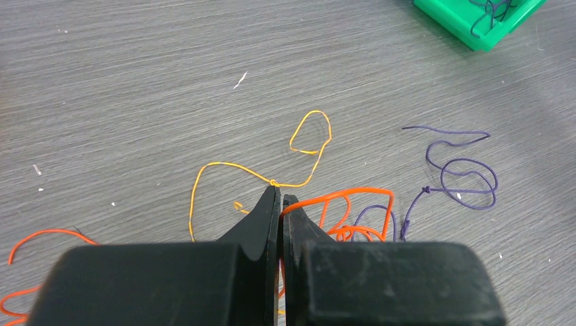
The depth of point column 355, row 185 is 26.9cm.
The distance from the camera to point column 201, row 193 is 24.5cm.
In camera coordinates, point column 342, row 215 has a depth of 25.6cm.
